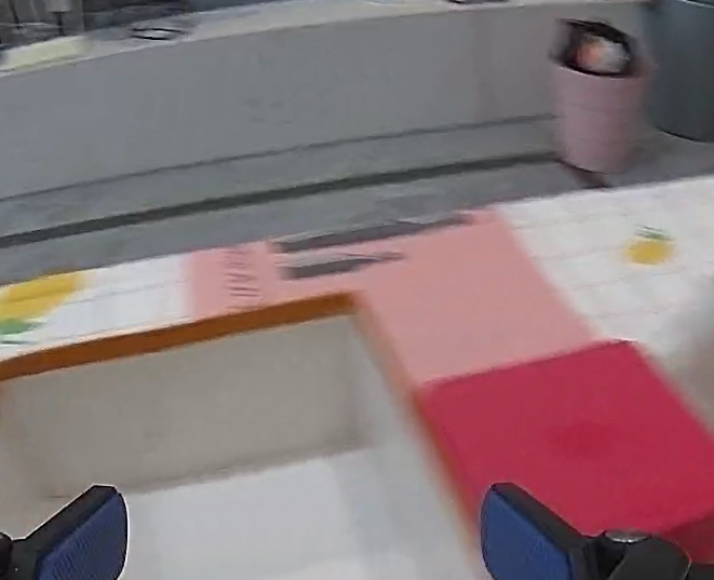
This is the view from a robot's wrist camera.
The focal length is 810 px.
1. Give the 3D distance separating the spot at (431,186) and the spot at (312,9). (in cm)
51.0 cm
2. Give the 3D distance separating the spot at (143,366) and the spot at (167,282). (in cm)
23.5 cm
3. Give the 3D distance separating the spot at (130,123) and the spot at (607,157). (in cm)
102.2 cm
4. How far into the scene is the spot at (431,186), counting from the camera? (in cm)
164.5 cm
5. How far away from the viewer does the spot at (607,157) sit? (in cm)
163.0 cm
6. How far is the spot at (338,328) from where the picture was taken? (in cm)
43.6 cm
